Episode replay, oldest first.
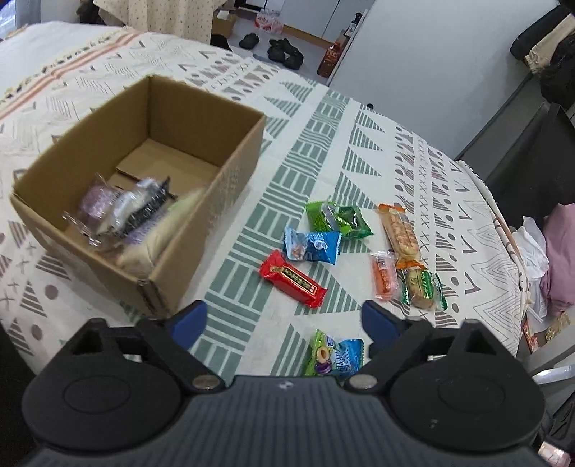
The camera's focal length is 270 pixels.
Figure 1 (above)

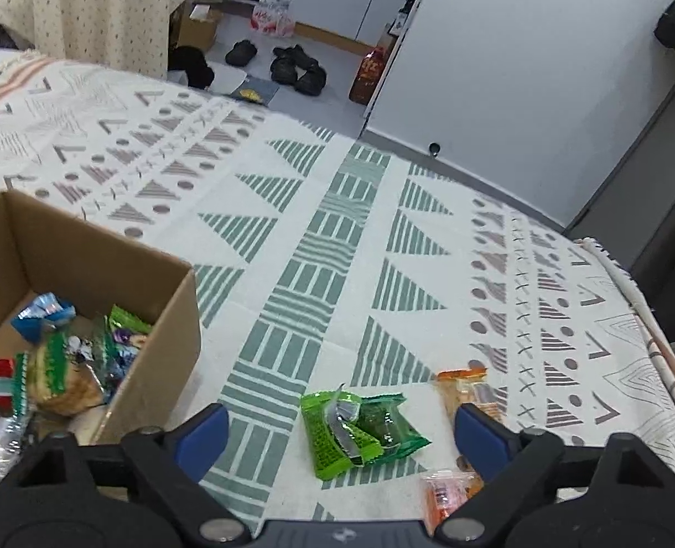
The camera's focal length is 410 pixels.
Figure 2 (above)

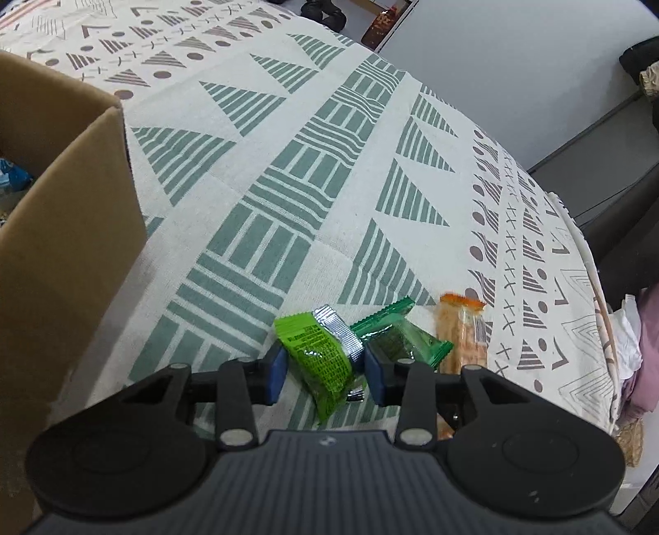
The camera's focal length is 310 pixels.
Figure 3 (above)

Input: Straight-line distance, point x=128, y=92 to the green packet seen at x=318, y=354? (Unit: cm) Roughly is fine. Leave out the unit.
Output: 24
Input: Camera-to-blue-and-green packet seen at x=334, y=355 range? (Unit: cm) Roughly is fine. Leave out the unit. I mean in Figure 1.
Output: 21
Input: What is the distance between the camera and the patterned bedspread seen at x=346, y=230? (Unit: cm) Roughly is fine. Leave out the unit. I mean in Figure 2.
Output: 41
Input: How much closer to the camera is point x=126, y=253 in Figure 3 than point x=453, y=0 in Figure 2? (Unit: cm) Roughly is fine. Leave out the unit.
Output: 98
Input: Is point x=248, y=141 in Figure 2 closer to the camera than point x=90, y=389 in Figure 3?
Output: no
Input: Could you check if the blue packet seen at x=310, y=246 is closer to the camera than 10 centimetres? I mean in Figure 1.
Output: no
